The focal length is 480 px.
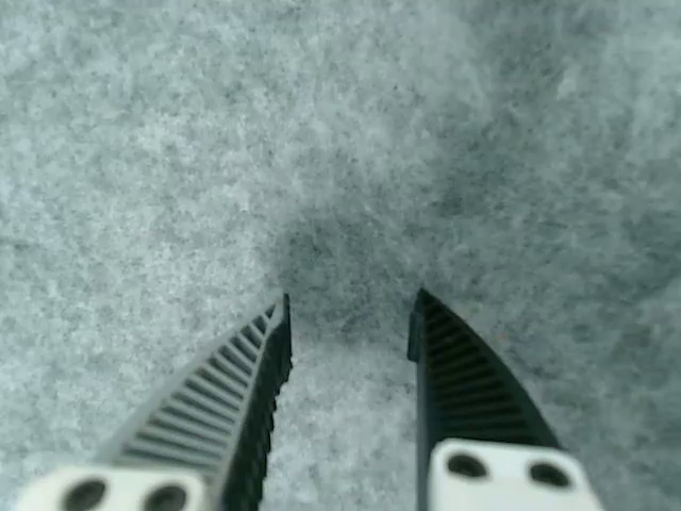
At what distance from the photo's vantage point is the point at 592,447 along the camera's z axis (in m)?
0.124

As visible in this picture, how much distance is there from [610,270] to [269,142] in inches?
3.45

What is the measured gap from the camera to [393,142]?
0.115 m

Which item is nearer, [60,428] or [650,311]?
[650,311]

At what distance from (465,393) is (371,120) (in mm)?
65

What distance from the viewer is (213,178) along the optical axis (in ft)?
0.397

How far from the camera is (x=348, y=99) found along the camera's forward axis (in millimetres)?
114

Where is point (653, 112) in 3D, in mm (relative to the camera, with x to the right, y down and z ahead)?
(70, -32, 108)

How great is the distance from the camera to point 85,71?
0.391 ft

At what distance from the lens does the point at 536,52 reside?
10.9cm

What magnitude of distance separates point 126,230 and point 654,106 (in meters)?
0.131

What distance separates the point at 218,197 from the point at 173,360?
0.047 m

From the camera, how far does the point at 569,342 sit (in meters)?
0.120

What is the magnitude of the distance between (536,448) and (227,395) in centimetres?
5.4

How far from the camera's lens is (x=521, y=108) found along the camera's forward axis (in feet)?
0.364

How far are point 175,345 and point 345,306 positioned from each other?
4.8 centimetres

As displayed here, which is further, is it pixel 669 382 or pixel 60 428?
pixel 60 428

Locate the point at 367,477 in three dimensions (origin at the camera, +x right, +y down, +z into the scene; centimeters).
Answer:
(0.8, 6.0, 13.1)

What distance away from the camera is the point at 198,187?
0.400 ft

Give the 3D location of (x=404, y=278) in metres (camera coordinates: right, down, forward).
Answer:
(0.016, 0.005, 0.121)
